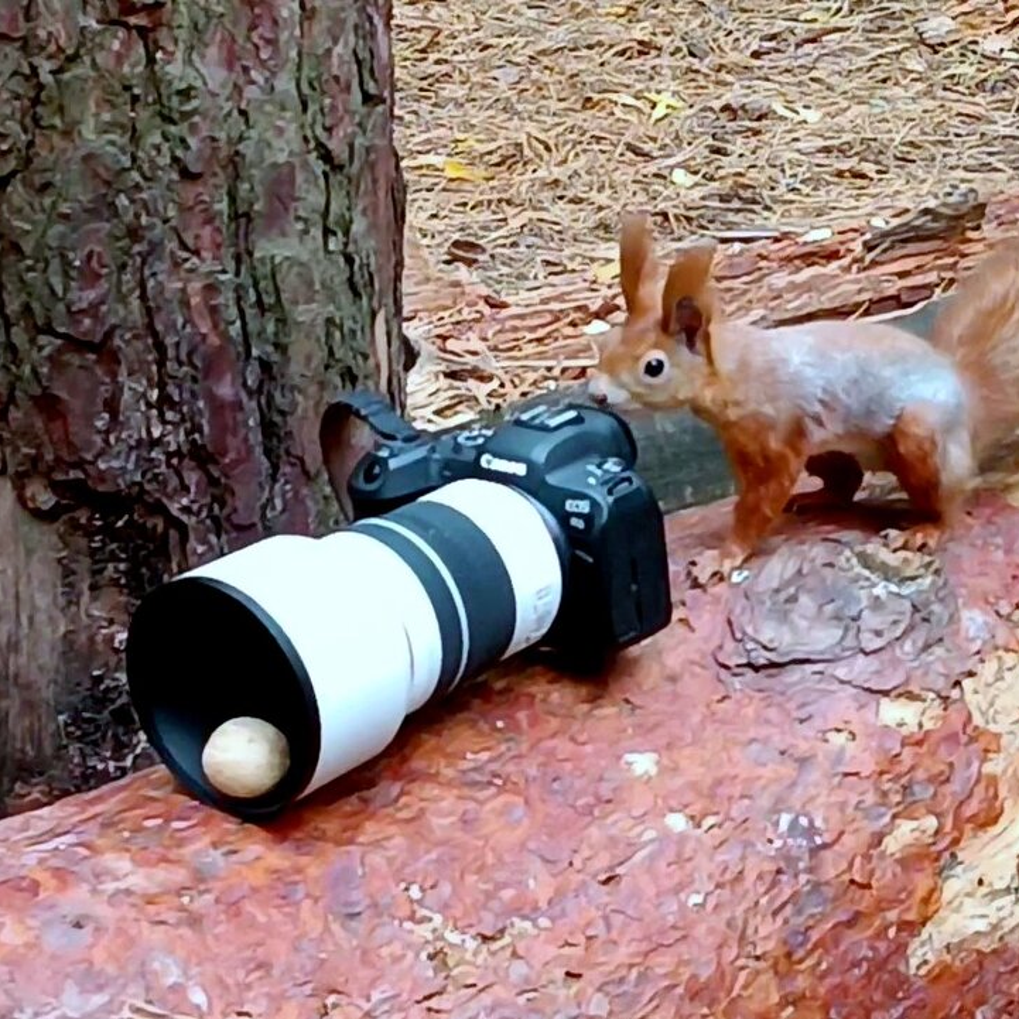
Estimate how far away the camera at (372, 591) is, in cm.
138.6
